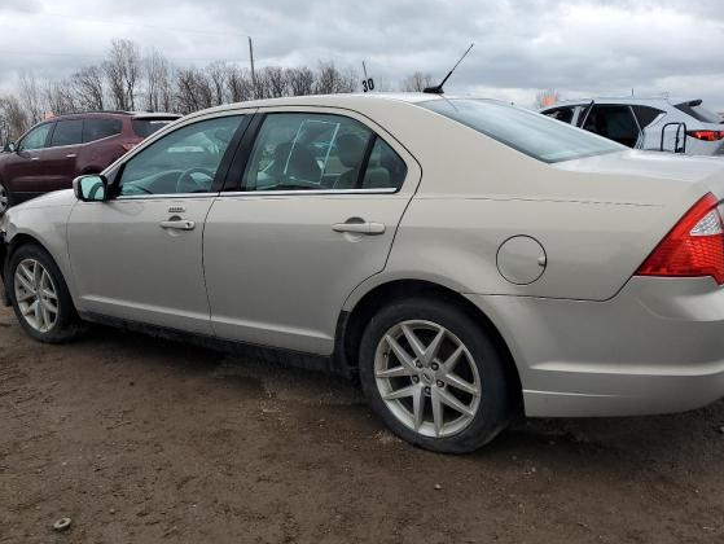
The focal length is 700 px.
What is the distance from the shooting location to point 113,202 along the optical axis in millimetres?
4210

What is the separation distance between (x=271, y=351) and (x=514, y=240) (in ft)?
4.82

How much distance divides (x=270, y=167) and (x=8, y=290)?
2582 mm

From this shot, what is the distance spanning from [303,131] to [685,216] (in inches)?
72.7

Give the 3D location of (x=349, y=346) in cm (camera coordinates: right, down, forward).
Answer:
(-6, 35, 333)

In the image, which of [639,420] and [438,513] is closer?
[438,513]

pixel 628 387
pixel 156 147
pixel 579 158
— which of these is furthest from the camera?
pixel 156 147

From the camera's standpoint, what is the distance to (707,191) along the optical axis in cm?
258

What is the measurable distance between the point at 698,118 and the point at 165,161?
320 inches

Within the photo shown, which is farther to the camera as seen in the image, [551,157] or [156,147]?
[156,147]

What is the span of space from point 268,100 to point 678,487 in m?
2.68

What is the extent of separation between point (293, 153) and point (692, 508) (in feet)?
7.71

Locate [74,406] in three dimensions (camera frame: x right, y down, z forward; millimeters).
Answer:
(-1549, 722, 3812)

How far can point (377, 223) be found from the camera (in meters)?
3.05

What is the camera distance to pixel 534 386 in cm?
275

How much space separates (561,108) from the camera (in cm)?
1032

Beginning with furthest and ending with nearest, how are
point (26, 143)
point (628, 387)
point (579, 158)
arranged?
point (26, 143), point (579, 158), point (628, 387)

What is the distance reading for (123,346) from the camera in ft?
15.7

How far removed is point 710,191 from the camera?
102 inches

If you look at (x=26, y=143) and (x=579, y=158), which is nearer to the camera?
(x=579, y=158)

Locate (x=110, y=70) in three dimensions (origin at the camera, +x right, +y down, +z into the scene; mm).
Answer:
(-26540, -21277, 74829)

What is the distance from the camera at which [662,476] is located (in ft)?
9.38

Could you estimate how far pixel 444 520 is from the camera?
263 cm
